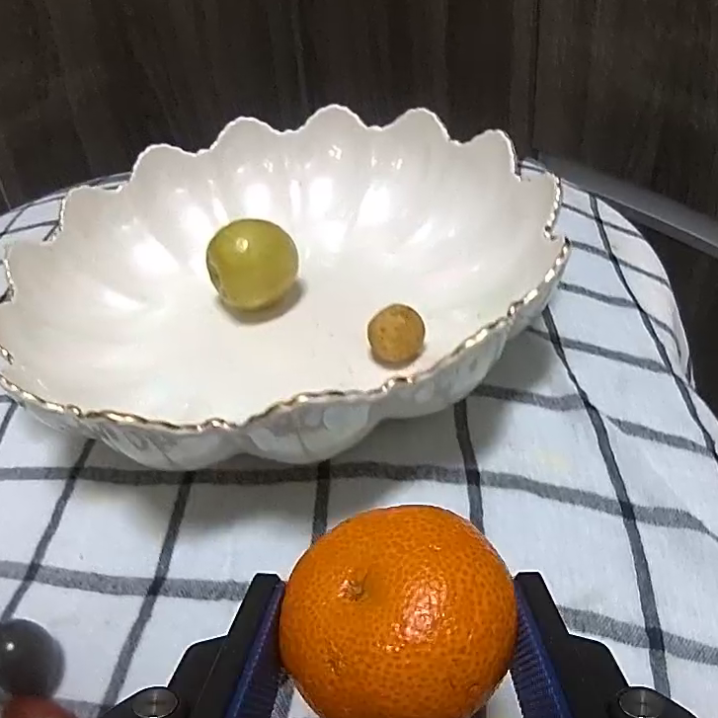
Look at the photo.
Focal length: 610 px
Which is closer to where the photo was taken from, the blueberry at [22, 655] or the orange at [400, 614]? Tell me briefly. The orange, by the look of it.
i wonder if the green fruit at [252, 262] is wider than 1.3 inches yep
The white scalloped bowl and the small tan fruit at [395, 334]: which one is nearer to the camera? Answer in a sentence. It's the small tan fruit.
